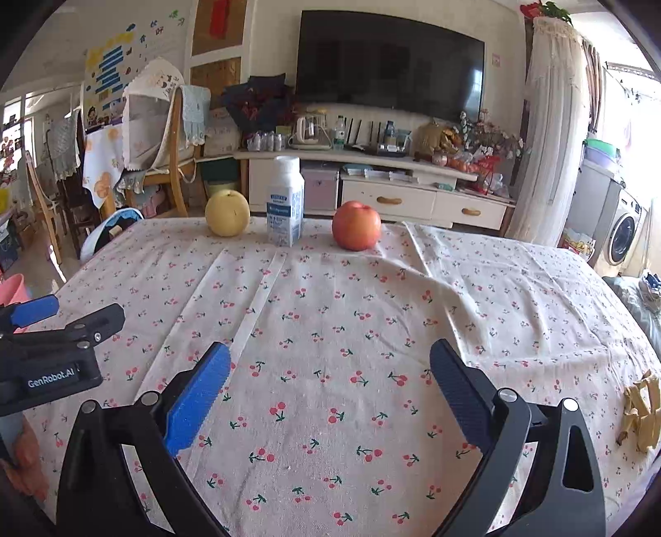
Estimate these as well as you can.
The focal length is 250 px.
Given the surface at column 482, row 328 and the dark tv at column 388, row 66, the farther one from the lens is the dark tv at column 388, row 66.
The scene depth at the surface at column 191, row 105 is one hundred one centimetres.
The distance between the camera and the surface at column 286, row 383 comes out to twenty centimetres.
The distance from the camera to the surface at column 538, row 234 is one hundred twenty-six centimetres.
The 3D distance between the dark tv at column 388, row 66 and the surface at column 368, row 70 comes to thirteen centimetres.
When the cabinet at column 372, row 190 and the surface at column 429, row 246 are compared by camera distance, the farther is the cabinet at column 372, row 190.
